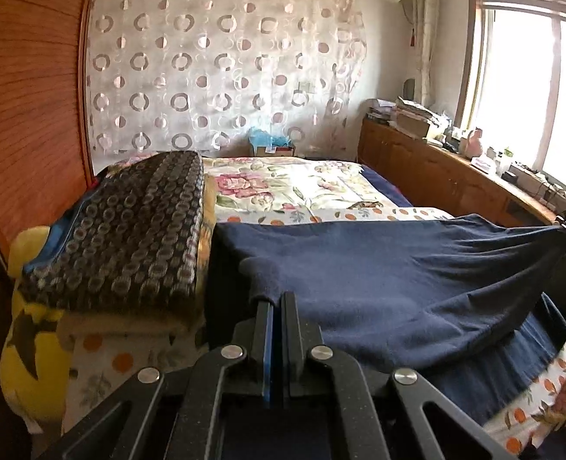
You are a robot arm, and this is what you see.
1. Of the spot at (365, 138) and the spot at (238, 196), is the latter farther from the camera? Reply YES or NO.
NO
2. how far away is the spot at (457, 69) from the camera in this shot
In meters, please. Tell me briefly.
1.51m.
3. Which of the spot at (298, 163) and the spot at (357, 161) is the camera farther from? Answer in a sentence.
The spot at (357, 161) is the farther one.
4. Please determine how far apart the spot at (329, 78) and the spot at (298, 163) are. In meters, please. Answer in a sentence.
I get 1.00m.
5. How far does the camera sit from the spot at (329, 78), in meters? Tell me briefly.
Estimated at 1.89m.
